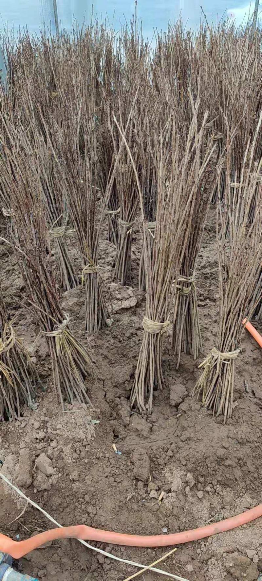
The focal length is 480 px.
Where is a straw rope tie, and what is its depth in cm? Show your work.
Location: (219, 358)
Endpoints: (198, 366), (239, 351)
Size in pixels = √((239 - 198)² + (366 - 351)²) = 44 px
True size ≈ 14.0 cm
Distance = focal length × true size / size in pixels = 480 × 14.0 / 44 = 152.7 cm
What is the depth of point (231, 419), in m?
1.63
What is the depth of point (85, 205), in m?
1.76
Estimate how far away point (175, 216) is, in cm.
140.1
